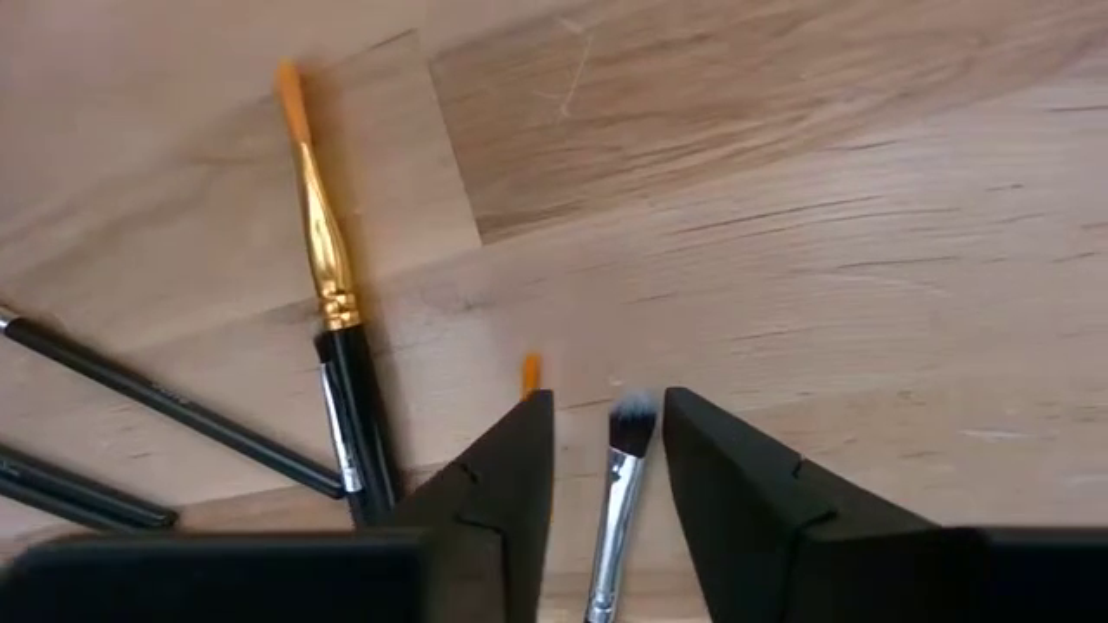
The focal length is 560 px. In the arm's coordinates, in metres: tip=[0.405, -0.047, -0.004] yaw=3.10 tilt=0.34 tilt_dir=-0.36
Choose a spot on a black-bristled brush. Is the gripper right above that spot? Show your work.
Black-bristled brush: pixel (632, 416)
Spot straight below the gripper: (625, 397)
Error right in the image ≈ 0.002 m
Error up in the image ≈ -0.004 m
Image right, in the arm's axes = (cos(yaw), sin(yaw)) = (cos(3.10), sin(3.10)) = (-0.999, 0.042)
Image up, in the arm's axes = (-sin(yaw), cos(yaw)) = (-0.042, -0.999)
Move = error right * image right + error up * image up = 0.002 * (-0.999, 0.042) + (-0.004) * (-0.042, -0.999) = (-0.002, 0.004) m
Target = tip + move = (0.405, -0.047) + (-0.002, 0.004) = (0.403, -0.043) m
Length of the move = sqrt((-0.002)^2 + 0.004^2) = 0.004 m
Lined up (within 0.02 m)? 0.004 < 0.02, so yes
